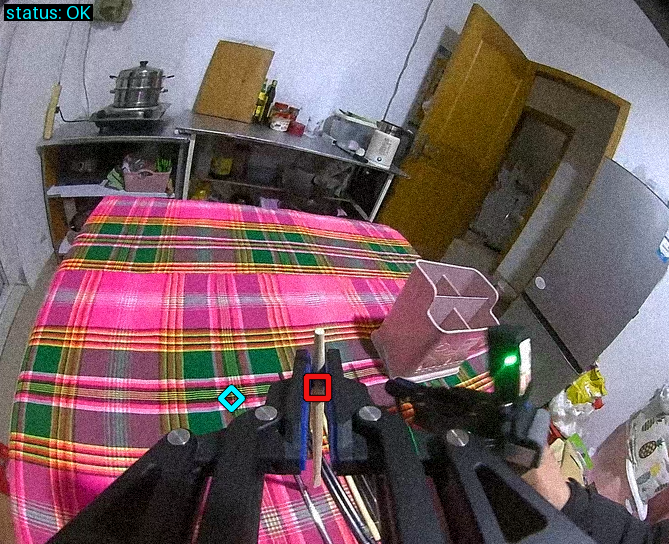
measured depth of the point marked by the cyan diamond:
10.3 in
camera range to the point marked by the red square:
4.5 in
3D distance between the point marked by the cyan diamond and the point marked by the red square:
7.7 in
